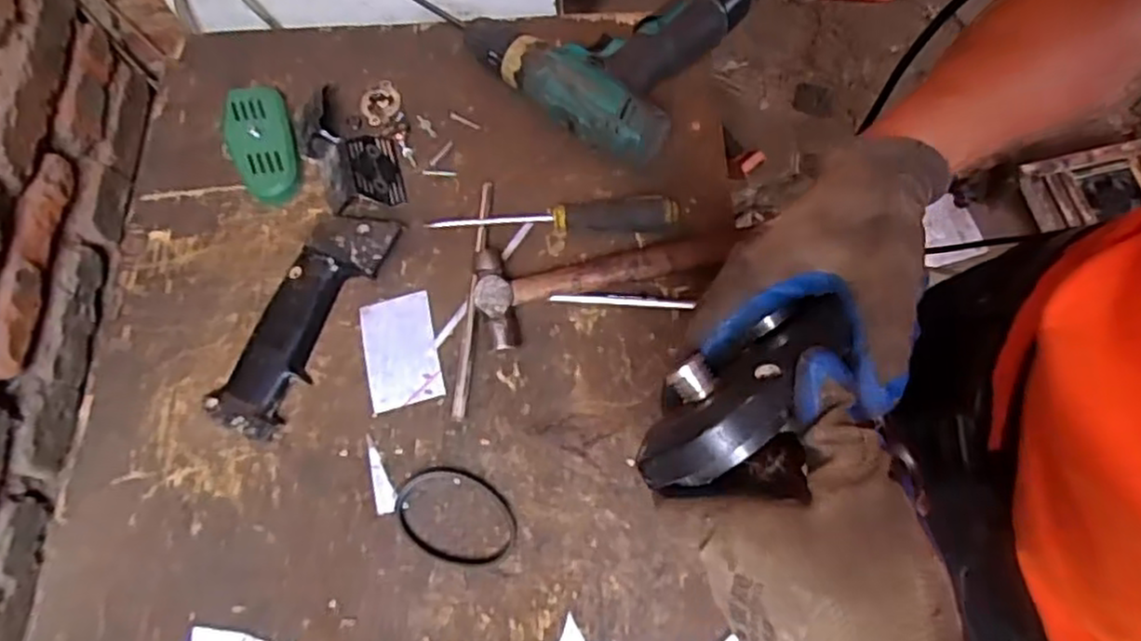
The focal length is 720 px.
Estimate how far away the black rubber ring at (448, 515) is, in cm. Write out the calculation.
Opposite edges: (394, 515), (516, 515)
Physical size across the view ≈ 8.1 cm
Size in pixels = 516 − 394 = 122 px
Depth = focal length × physical size ÷ size in pixels = 720 × 8.1 ÷ 122 = 47.8 cm
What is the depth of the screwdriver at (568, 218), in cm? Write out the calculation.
Opposite edges: (429, 222), (680, 222)
Physical size across the view ≈ 19.5 cm
Size in pixels = 680 − 429 = 251 px
Depth = focal length × physical size ÷ size in pixels = 720 × 19.5 ÷ 251 = 55.9 cm
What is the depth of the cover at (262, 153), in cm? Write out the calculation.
Opposite edges: (251, 86), (276, 206)
Physical size across the view ≈ 10.0 cm
Size in pixels = √((276 − 251)² + (206 − 86)²) = 123 px
Depth = focal length × physical size ÷ size in pixels = 720 × 10.0 ÷ 123 = 58.5 cm
